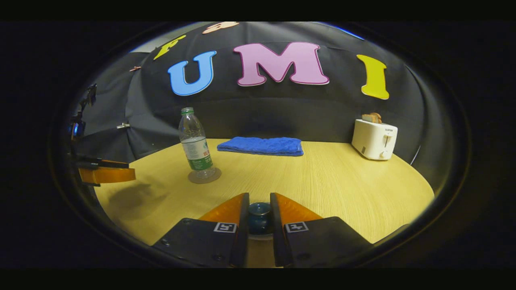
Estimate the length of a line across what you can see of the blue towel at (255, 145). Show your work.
Physical size ≈ 33.1 cm
Opposite edges: (217, 145), (301, 146)
Apparent size = √((301 − 217)² + (146 − 145)²) = 84 px
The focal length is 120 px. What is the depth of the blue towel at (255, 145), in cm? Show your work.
Distance = focal length × physical size ÷ apparent size = 120 × 33.1 ÷ 84 = 47.3 cm
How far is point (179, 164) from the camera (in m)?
0.366
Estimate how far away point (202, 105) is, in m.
0.531
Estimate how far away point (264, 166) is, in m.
0.362
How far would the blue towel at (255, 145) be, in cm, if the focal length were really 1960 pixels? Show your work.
Distance = focal length × physical size ÷ apparent size = 1960 × 33.1 ÷ 84 = 772.3 cm
